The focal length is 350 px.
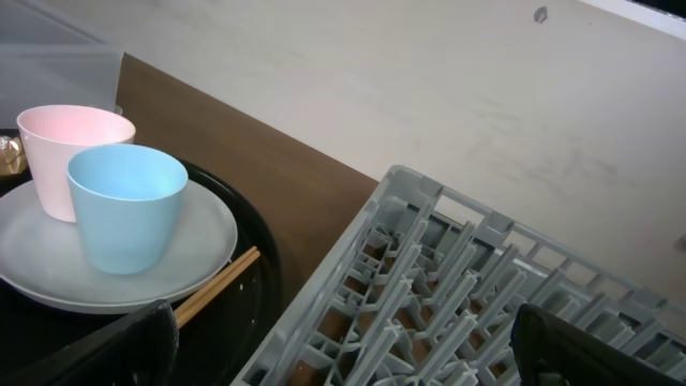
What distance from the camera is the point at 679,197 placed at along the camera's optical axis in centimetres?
50.2

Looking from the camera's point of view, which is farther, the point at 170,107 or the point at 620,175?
the point at 170,107

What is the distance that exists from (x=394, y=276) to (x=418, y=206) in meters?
0.123

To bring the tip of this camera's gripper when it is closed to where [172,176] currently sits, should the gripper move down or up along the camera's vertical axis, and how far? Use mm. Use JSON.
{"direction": "up", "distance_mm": 47}

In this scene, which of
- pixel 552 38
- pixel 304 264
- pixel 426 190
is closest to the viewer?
pixel 304 264

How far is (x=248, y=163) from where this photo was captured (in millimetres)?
528

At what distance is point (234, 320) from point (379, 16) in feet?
1.624

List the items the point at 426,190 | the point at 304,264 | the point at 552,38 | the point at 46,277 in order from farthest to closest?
the point at 552,38 → the point at 426,190 → the point at 304,264 → the point at 46,277

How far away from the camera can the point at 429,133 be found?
59.1 centimetres

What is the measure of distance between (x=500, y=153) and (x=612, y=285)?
9.54 inches

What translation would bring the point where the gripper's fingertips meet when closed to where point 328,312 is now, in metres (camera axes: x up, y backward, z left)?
(-0.077, -0.228, 0.010)

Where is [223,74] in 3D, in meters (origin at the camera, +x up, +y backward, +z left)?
(0.232, -0.686, 0.230)

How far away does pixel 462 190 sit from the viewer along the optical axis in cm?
60.4

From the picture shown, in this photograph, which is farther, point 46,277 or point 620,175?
point 620,175

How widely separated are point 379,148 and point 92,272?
0.467 m

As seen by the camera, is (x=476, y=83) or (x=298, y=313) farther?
(x=476, y=83)

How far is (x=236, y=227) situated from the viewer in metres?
0.366

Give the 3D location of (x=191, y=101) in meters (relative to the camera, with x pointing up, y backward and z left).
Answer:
(0.170, -0.649, 0.279)

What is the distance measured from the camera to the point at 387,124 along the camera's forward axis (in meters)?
0.609

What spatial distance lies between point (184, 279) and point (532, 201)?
530 millimetres

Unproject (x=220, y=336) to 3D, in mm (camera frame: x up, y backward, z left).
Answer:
(-112, -269, 93)

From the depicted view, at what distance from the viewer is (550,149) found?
53.6 centimetres

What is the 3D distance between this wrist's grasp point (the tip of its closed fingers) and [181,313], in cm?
22.3

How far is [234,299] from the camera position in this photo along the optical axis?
303 mm

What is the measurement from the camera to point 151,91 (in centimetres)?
62.2

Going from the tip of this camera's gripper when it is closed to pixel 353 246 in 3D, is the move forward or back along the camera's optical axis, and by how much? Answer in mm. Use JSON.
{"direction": "forward", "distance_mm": 197}

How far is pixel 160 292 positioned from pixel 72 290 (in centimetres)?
5.9
